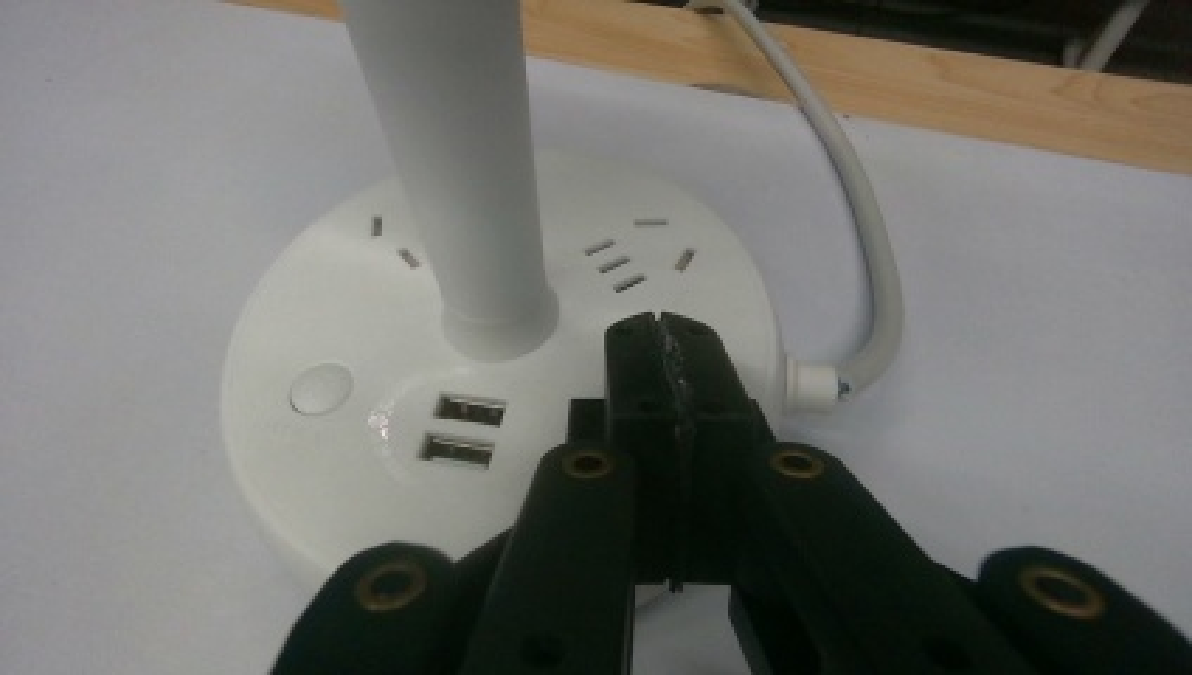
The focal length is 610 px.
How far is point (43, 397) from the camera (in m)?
0.156
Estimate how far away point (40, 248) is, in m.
0.187
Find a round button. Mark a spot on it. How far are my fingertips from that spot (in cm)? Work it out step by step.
Where the fingertips would meet: at (643, 372), depth ≈ 11.2 cm
Round button: at (321, 389), depth ≈ 12.1 cm
Forward = object depth - fingertip depth = 12.1 - 11.2 = 0.9 cm
Right of the fingertips ≈ -6.3 cm
Down from the fingertips ≈ 0.4 cm
Total distance = √(forward² + right² + down²) = √(0.9² + (-6.3)² + 0.4²) = 6.4 cm
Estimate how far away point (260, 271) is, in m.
0.180
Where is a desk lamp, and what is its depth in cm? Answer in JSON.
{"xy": [493, 423], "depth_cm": 11.6}
